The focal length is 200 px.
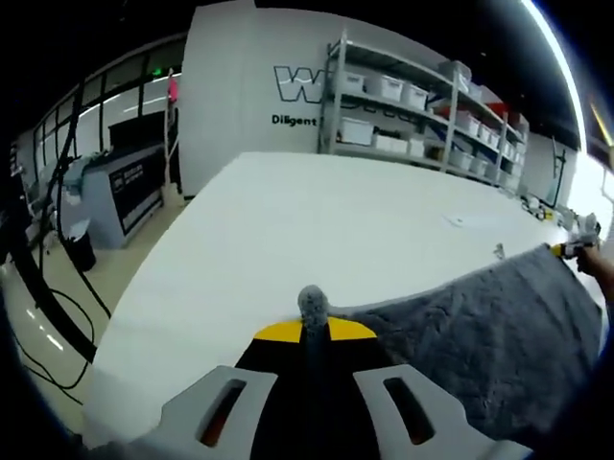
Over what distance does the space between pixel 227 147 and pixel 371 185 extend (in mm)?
2188

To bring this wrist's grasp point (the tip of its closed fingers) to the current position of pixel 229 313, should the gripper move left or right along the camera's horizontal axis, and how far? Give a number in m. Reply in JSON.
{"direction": "left", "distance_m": 0.057}

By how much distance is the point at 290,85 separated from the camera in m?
1.948

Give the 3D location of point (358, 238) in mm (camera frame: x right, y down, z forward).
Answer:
(59, 11, 246)

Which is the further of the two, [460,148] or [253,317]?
[460,148]

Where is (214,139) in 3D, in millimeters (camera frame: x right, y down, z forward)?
(-1124, -1056, 2032)

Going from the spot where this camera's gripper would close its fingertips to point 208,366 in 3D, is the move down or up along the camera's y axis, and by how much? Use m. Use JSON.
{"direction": "down", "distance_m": 0.035}

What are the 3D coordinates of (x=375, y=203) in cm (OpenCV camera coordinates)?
(12.1, -4.8, 36.2)

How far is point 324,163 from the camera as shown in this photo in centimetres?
65.2

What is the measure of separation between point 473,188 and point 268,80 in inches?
90.03

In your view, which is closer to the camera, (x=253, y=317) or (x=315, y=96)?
(x=253, y=317)

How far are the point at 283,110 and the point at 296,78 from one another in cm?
45.5

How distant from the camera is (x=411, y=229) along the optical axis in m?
0.280

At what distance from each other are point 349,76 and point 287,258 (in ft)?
7.102

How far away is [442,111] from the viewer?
2.272 metres

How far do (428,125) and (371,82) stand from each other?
1358 millimetres

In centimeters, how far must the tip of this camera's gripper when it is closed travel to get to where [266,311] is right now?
3.6

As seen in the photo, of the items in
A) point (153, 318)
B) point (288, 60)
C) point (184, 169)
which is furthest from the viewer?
point (184, 169)

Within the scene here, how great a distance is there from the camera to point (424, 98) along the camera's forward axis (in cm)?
163.6

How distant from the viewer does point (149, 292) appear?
0.431 feet

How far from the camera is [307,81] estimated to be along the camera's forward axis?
195.9cm

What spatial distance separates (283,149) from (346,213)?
2264 millimetres

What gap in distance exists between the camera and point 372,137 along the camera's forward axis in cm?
217.6

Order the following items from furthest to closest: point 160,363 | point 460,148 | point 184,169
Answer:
point 460,148 → point 184,169 → point 160,363

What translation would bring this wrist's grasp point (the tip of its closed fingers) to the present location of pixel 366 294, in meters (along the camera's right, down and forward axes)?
(0.050, 0.006, 0.040)

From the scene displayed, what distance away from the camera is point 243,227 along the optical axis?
246 mm

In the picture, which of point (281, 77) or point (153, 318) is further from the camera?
point (281, 77)
